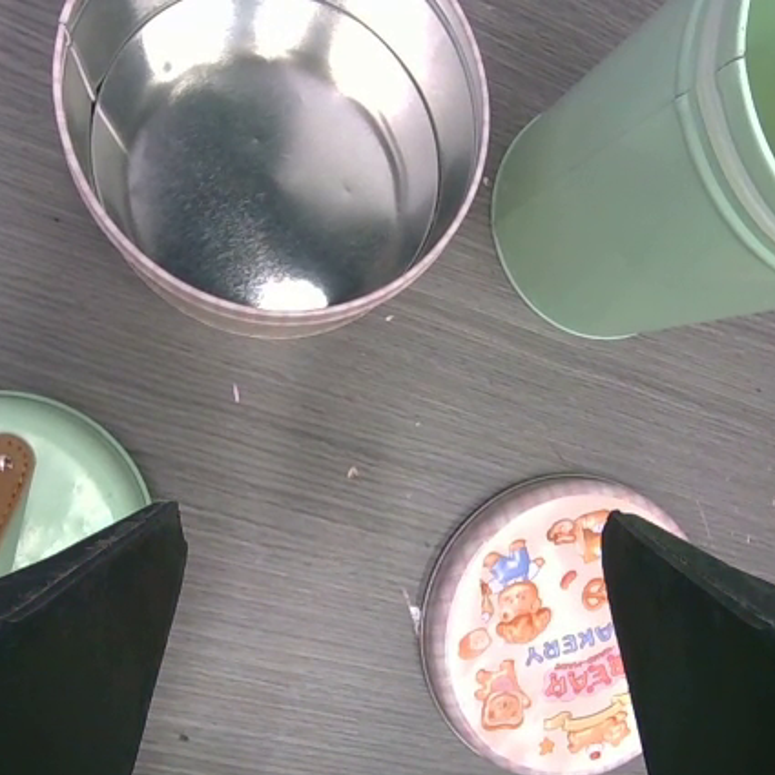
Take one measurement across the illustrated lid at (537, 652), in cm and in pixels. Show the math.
Actual size ≈ 12.8 cm
Edge pixels: (514, 771), (571, 478)
Size in the image = √((571 − 514)² + (771 − 478)²) = 298 px
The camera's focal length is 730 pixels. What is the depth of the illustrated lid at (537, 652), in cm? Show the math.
Distance = focal length × actual size ÷ size in the image = 730 × 12.8 ÷ 298 = 31.4 cm
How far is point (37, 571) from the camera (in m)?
0.106
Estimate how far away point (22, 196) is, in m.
0.266
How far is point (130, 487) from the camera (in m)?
0.268
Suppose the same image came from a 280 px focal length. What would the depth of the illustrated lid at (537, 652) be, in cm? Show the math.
Distance = focal length × actual size ÷ size in the image = 280 × 12.8 ÷ 298 = 12.0 cm
